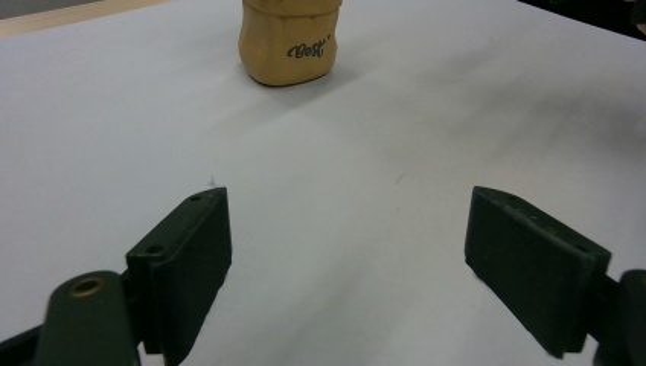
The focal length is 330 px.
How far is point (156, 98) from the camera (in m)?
0.255
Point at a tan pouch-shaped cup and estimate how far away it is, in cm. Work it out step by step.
Pixel: (288, 40)
Edges: (239, 42), (335, 42)
Size in the image = 335 - 239 = 96 px
Actual size ≈ 7.8 cm
Depth = focal length · actual size / size in the image = 330 · 7.8 / 96 = 26.8 cm
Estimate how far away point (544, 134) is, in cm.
27.0
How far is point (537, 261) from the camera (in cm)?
7.4
